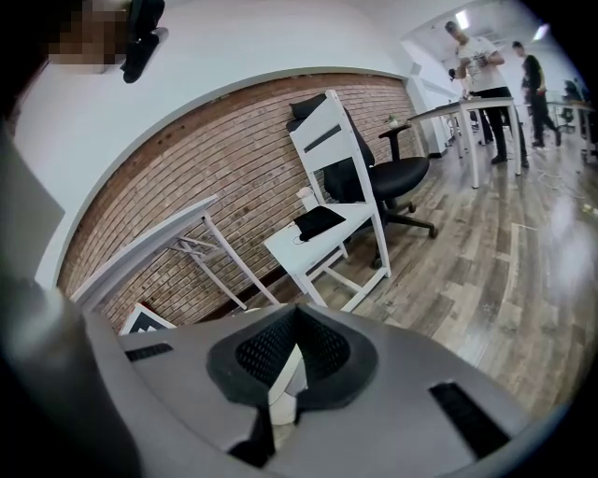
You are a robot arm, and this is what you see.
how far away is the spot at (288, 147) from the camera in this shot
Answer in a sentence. I'd estimate 930 mm.
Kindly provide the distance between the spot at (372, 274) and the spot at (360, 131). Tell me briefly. Best guess: 1284 mm.
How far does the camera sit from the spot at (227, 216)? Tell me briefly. Depth: 883 mm.
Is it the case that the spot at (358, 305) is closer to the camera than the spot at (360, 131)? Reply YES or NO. YES
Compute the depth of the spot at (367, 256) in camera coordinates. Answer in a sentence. I'd say 832 mm.
